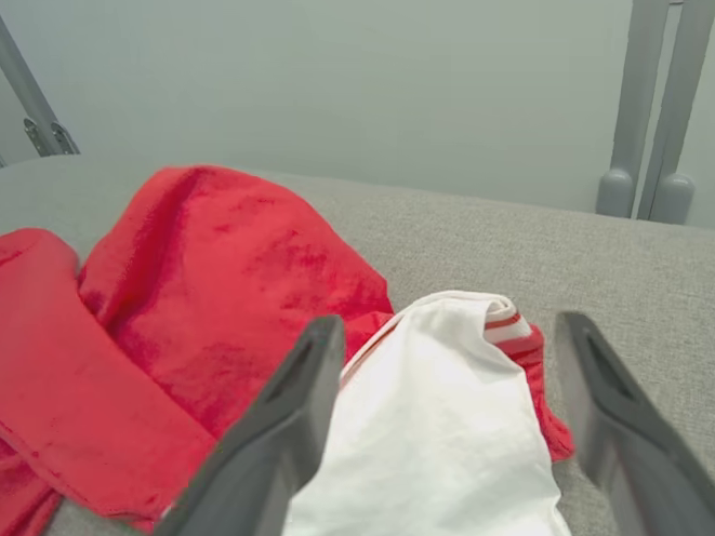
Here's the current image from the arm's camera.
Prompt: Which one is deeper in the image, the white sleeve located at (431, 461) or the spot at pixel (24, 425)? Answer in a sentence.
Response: For the spot at pixel (24, 425) versus the white sleeve located at (431, 461), the deeper object is the spot at pixel (24, 425).

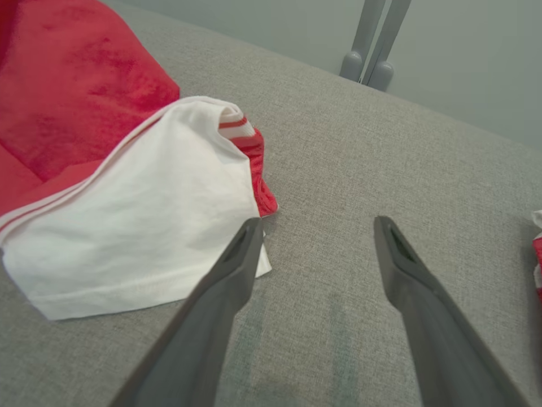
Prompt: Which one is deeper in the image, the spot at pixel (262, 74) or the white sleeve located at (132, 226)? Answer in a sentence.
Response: For the white sleeve located at (132, 226) versus the spot at pixel (262, 74), the deeper object is the spot at pixel (262, 74).

